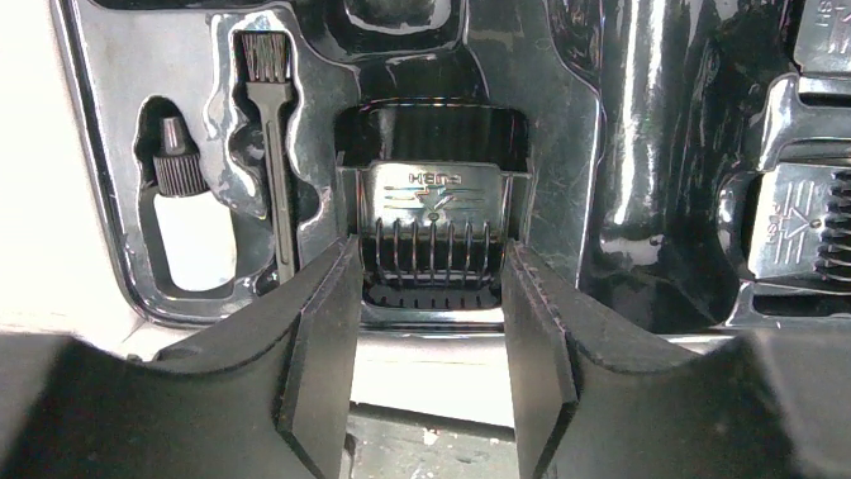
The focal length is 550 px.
> narrower than 1.4 in, the tiny bottle? Return a boolean.
true
> Looking at this picture, how long is the tiny bottle? Measure in inches.
Somewhere around 2.1 in.
> what depth is the tiny bottle at
Measure in inches.
Roughly 6.2 in.
